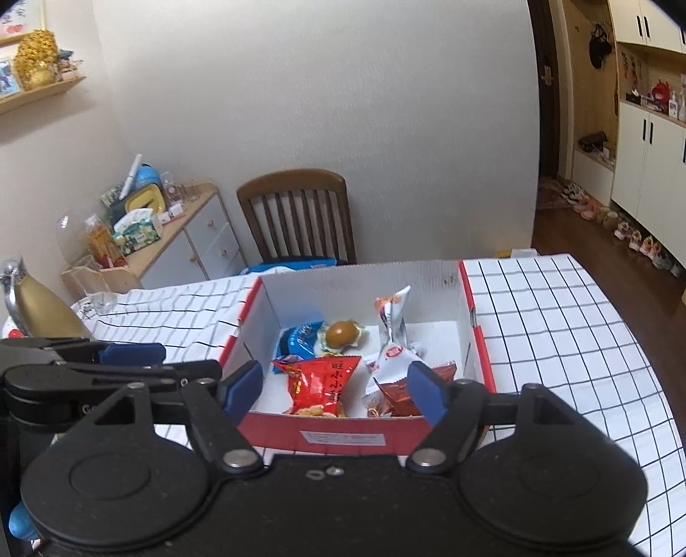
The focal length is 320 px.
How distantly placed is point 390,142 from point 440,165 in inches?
7.93

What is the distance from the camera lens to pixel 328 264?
1.151 metres

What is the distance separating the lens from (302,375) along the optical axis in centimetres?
33.7

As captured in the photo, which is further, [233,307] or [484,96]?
[484,96]

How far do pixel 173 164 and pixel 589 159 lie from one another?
289.5 centimetres

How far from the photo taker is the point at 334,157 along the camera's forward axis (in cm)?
107.0

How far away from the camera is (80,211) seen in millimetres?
709

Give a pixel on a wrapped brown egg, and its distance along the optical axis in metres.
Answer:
(341, 334), 0.431 metres

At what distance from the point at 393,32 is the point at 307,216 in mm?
753

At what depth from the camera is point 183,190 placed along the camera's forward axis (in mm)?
1096

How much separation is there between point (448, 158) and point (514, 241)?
0.483 m

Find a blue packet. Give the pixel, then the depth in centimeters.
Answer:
(300, 339), 42.2 centimeters

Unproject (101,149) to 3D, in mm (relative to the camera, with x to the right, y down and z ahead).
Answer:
(-895, -546, 884)

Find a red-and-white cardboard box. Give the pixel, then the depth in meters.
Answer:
(472, 339), 0.308 meters

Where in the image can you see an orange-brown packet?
(399, 392)

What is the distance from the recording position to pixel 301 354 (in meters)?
0.410

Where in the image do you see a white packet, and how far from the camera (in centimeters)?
[392,339], 34.0 centimeters

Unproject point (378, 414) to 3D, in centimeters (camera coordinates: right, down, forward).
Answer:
(4.6, 13.4, 33.0)

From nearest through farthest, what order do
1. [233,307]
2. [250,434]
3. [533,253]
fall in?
1. [250,434]
2. [233,307]
3. [533,253]

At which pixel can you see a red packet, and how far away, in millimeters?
[322, 381], 333 millimeters

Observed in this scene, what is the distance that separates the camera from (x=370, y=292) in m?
0.427

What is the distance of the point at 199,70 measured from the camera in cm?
86.5

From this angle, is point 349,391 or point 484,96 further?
point 484,96
